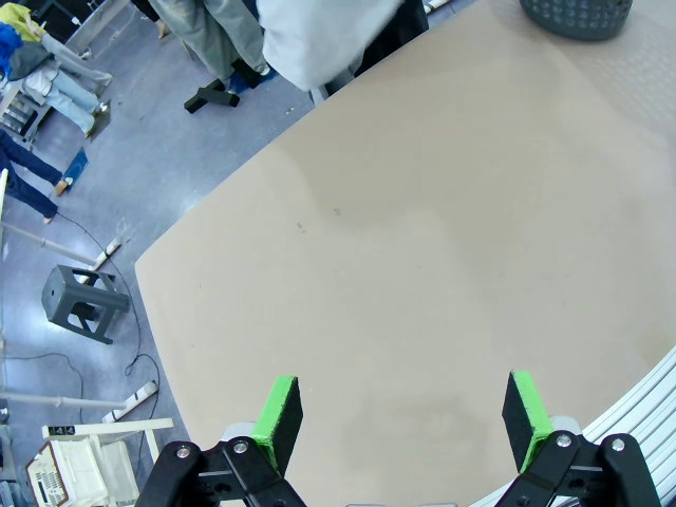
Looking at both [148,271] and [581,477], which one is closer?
[581,477]

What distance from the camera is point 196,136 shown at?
6.674 feet

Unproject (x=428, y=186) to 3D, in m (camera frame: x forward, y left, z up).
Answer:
(0.473, -0.116, 0.092)

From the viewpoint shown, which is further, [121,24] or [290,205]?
[121,24]

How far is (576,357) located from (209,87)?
2.297 m

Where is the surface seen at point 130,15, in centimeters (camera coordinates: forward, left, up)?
(338.1, 244.7, 287.7)

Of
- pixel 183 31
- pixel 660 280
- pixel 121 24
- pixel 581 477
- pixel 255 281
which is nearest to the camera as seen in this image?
pixel 581 477

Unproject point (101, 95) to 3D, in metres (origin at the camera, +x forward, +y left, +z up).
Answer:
(2.852, 2.192, 1.518)

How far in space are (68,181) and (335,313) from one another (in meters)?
3.057

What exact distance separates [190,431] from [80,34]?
492.5 centimetres

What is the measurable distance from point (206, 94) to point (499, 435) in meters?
2.247

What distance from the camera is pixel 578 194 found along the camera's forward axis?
39.4 cm

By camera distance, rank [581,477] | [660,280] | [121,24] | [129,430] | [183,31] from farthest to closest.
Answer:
[121,24] → [183,31] → [129,430] → [660,280] → [581,477]

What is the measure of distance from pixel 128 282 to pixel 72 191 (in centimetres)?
131.5

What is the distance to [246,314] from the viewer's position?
52.4cm

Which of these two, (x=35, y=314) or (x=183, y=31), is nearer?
(x=183, y=31)

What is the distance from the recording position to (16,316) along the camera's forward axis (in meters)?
2.444

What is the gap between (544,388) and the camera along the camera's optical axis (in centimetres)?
35.6

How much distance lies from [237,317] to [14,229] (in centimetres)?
187.1

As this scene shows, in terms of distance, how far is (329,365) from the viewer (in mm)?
458

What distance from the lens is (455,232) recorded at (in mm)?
443

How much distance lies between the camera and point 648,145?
367 millimetres

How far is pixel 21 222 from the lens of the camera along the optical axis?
287.1cm
